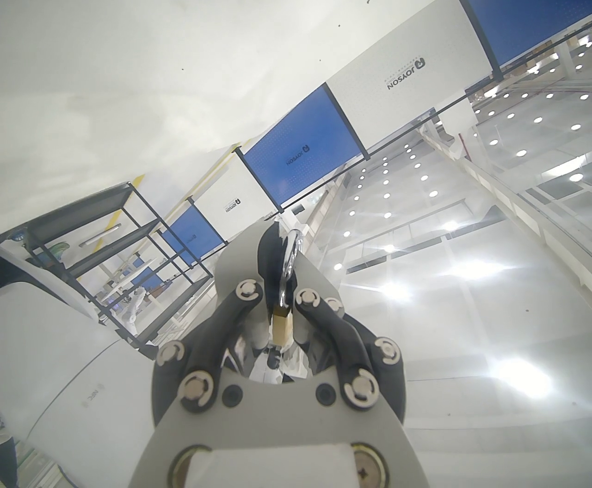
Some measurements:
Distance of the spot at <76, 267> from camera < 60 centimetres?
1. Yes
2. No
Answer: 2.
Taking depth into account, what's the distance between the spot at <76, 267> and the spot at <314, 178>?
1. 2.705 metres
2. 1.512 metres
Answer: 1.
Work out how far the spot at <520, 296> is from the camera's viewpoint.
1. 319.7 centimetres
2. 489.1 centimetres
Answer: 1.
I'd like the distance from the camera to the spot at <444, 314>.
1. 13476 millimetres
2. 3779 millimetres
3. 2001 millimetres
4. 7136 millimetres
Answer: 2.
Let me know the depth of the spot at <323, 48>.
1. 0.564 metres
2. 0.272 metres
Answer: 2.
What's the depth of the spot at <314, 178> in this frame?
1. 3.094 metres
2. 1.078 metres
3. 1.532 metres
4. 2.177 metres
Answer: 1.
